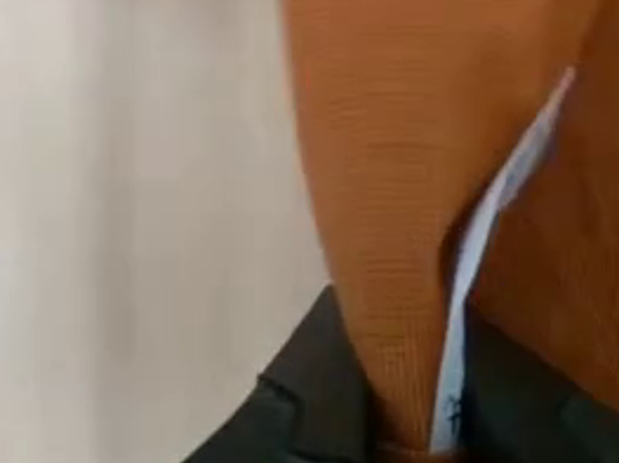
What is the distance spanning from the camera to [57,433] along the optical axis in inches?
5.93

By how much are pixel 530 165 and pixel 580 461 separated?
46 mm

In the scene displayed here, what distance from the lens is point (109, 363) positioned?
14.4 centimetres

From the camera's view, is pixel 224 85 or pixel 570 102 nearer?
pixel 570 102

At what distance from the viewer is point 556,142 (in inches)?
3.90

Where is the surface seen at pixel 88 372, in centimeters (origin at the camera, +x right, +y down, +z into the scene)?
(-4.1, 2.6, 14.6)

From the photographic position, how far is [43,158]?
0.484 ft

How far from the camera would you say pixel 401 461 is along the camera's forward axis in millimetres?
81

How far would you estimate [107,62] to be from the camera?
0.140 m

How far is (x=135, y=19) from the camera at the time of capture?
0.448ft

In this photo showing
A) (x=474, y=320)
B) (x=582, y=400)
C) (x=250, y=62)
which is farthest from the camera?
(x=250, y=62)

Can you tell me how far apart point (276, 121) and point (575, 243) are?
0.172 feet

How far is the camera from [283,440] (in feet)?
0.211

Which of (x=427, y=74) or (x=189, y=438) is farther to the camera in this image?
(x=189, y=438)

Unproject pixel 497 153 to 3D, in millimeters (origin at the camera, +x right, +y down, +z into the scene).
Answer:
(22, -9, 89)

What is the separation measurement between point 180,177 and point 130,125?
1.4 centimetres

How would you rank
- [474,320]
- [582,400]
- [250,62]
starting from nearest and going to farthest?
[582,400] → [474,320] → [250,62]

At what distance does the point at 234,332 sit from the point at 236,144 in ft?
0.105

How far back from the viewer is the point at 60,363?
149mm

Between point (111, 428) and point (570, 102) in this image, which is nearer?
point (570, 102)

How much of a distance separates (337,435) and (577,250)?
4.9 centimetres

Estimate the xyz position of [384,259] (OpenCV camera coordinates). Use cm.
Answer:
(0.9, 0.3, 8.8)

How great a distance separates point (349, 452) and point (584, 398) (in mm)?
26
